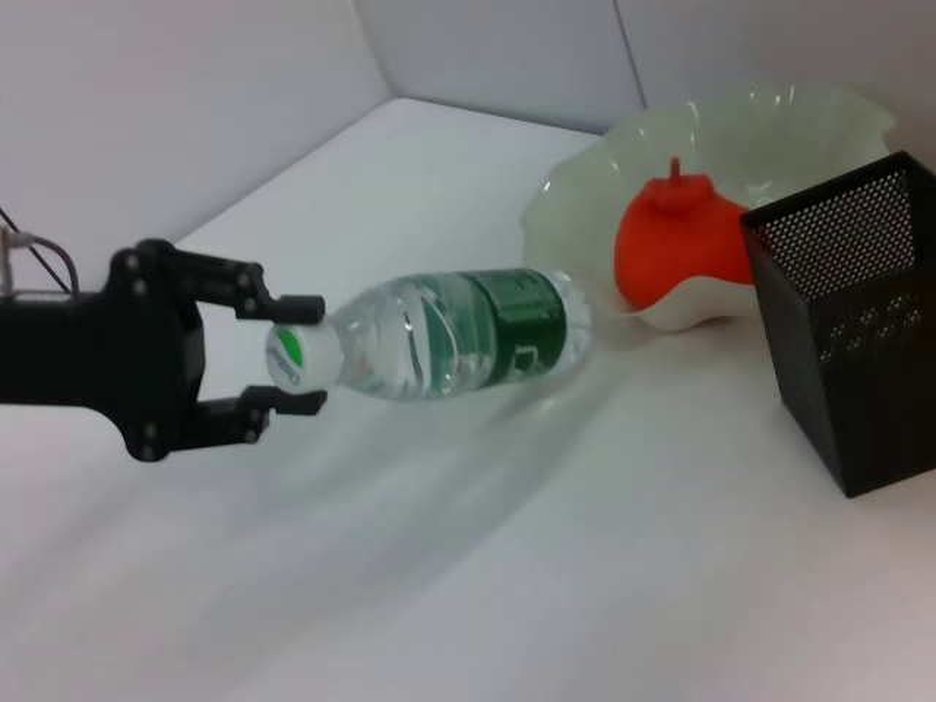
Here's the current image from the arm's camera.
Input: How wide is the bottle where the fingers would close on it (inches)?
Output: about 2.4 in
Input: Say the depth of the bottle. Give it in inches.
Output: about 16.6 in
